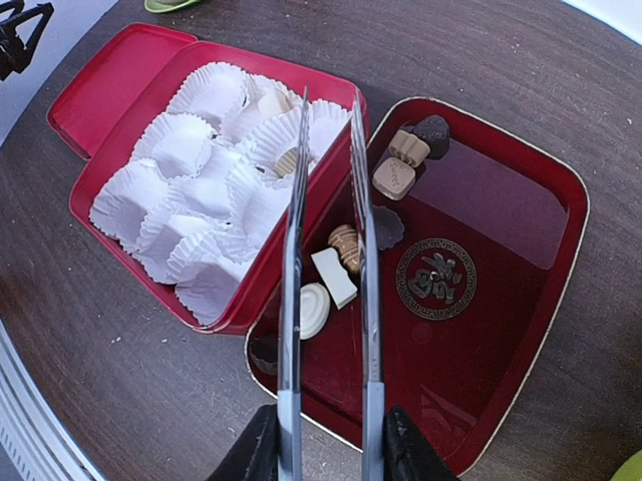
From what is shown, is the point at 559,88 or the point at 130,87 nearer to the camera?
the point at 559,88

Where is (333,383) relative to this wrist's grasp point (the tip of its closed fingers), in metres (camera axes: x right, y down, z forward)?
(0.003, 0.040, 0.117)

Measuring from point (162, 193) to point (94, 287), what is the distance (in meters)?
0.115

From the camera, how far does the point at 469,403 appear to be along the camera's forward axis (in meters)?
0.190

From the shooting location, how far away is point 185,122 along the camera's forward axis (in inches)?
10.49

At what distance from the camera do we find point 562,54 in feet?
0.845

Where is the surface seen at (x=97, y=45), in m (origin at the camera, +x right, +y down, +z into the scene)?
(-0.359, -0.304, 0.392)

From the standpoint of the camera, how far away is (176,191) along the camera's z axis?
0.251m

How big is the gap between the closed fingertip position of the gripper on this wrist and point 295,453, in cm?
2.0

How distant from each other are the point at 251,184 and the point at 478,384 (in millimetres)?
211

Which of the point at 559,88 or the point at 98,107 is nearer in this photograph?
the point at 559,88

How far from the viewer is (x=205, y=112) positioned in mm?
288

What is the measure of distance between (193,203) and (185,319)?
106mm

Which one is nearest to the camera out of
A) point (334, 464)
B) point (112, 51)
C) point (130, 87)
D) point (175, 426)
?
point (334, 464)

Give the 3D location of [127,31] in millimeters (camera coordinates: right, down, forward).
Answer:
(-288, -301, 373)

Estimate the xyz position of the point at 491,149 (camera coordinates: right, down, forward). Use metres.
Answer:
(0.127, -0.068, 0.236)

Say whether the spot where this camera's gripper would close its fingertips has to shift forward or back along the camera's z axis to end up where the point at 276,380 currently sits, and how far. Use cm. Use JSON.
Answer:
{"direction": "forward", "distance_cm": 11.0}

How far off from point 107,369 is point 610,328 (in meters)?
0.405

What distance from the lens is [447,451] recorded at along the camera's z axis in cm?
18.3

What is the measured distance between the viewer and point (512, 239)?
21.6 centimetres

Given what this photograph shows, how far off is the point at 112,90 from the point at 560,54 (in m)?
0.512

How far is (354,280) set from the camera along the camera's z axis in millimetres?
221

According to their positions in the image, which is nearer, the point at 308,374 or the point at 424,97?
the point at 308,374

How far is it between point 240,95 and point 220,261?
138 mm

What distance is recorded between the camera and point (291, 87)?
25.0 centimetres

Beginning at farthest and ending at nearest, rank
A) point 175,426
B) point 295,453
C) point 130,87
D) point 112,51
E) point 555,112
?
1. point 112,51
2. point 130,87
3. point 555,112
4. point 175,426
5. point 295,453

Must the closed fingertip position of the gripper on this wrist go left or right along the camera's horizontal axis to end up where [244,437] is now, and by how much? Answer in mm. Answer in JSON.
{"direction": "left", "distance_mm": 22}
